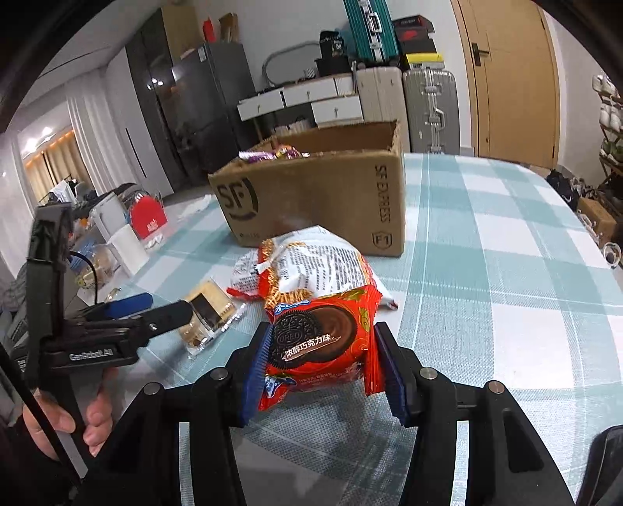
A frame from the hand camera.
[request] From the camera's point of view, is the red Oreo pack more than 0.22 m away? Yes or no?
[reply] No
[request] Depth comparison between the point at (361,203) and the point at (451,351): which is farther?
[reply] The point at (361,203)
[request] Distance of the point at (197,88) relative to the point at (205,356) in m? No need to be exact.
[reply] 2.58 m
